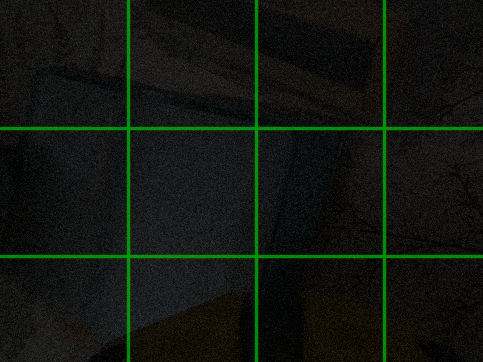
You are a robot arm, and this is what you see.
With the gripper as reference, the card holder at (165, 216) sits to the left.
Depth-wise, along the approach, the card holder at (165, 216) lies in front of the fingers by 26 mm.
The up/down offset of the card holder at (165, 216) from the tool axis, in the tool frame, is 14 mm up.
